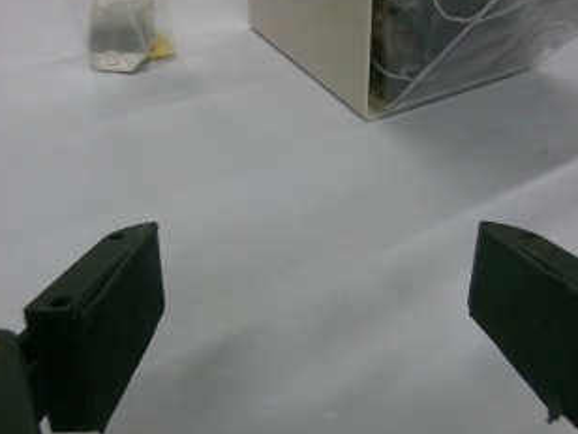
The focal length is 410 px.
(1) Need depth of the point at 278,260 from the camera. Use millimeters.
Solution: 143 millimeters
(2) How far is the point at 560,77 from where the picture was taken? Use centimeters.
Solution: 25 centimeters
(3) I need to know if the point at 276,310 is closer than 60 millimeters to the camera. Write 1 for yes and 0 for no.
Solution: 0
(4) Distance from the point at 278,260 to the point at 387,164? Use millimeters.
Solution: 73 millimeters
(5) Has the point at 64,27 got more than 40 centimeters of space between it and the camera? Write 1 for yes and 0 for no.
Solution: 0
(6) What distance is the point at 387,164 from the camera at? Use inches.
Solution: 7 inches
